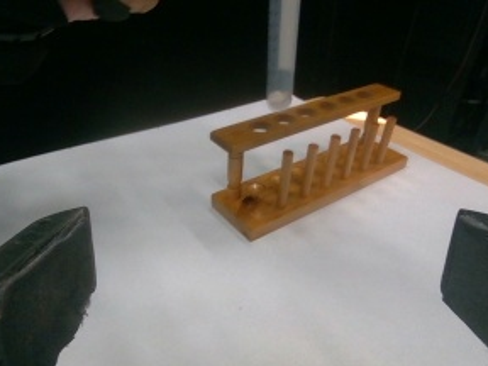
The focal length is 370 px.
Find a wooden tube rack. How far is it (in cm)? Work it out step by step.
Position in the image: (261, 202)
Edge pixels: (293, 108), (323, 205)
Size in the image = sqrt((323 - 293)^2 + (205 - 108)^2) = 102 px
Actual size ≈ 10.2 cm
Distance = focal length * actual size / size in the image = 370 * 10.2 / 102 = 37.0 cm
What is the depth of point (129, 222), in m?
0.358
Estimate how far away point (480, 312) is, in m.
0.075
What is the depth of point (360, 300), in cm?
28.6
